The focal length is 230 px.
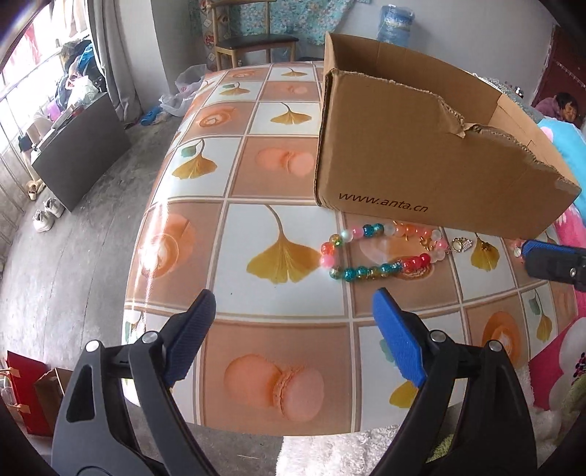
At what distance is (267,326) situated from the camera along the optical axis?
0.141 meters

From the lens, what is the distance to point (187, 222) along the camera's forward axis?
0.597 feet

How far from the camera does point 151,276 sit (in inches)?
6.06

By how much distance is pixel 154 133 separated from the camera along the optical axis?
110.2 centimetres

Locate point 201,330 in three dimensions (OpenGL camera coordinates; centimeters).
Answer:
(-4.1, -4.3, -8.6)

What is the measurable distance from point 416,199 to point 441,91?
0.834 feet

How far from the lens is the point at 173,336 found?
0.067 metres

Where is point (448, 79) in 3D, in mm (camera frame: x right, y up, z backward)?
(239, 238, -223)

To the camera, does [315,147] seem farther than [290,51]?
No

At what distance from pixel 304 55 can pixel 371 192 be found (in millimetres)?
1930

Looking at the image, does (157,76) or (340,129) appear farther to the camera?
(157,76)

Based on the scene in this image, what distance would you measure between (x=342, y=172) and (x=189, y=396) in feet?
0.624

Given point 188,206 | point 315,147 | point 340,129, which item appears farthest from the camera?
point 315,147

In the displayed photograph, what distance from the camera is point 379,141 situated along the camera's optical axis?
0.403 feet

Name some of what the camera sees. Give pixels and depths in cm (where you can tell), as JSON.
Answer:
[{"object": "table", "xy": [205, 154], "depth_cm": 23.0}, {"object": "colourful bead bracelet", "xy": [381, 252]}, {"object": "wooden chair", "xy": [253, 40]}, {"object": "cardboard box", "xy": [421, 146], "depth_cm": 11.8}, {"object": "small gold charm", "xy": [462, 244], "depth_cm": 17.6}]

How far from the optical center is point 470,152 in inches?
4.29

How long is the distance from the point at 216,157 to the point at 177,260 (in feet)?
0.402

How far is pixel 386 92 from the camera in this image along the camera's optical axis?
9.5 centimetres
